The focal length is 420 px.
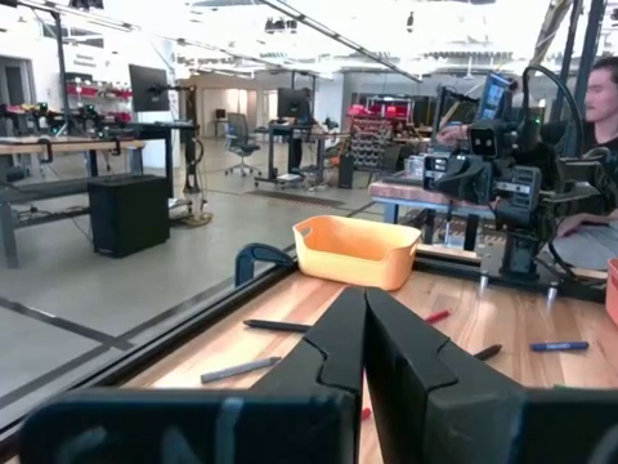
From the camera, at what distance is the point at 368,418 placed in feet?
1.22

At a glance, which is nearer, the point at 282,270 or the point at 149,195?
the point at 282,270

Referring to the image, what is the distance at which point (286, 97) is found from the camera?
5.00 meters

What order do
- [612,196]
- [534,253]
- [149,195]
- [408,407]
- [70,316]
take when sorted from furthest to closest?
[149,195], [70,316], [534,253], [612,196], [408,407]

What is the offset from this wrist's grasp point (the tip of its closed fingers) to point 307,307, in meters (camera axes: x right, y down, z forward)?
(-0.018, 0.087, 0.487)

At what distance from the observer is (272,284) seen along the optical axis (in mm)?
668

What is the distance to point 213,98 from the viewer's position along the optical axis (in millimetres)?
5220

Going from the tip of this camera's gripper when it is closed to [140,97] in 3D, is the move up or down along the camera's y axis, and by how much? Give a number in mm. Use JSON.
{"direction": "up", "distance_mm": 1313}

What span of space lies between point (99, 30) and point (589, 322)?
527.0 cm

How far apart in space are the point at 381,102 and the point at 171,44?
2507 millimetres

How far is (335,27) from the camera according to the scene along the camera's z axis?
4.75m

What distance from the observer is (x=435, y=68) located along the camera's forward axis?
4.75 metres

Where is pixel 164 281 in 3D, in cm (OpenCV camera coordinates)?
(-98.8, 34.0, 290.6)

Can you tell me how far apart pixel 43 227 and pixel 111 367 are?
432.6 cm

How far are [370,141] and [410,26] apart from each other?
1.31 meters

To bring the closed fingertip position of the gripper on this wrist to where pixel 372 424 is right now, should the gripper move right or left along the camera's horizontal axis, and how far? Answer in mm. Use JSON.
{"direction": "right", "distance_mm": 41}

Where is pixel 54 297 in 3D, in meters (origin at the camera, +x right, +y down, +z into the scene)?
(-1.554, 0.399, 2.619)

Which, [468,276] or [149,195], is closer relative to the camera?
[468,276]

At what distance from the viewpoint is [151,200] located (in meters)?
3.57

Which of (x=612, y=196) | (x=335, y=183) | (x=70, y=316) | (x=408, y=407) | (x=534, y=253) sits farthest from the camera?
(x=335, y=183)

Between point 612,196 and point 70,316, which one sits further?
point 70,316

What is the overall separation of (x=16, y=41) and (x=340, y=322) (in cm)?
545.1

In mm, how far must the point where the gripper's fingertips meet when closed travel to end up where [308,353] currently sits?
43

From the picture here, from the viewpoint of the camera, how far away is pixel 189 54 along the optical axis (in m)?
5.00

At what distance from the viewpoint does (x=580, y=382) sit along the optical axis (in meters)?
0.43

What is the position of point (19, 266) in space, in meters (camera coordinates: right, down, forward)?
(-2.085, 0.247, 3.100)

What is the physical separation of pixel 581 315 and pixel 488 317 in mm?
148
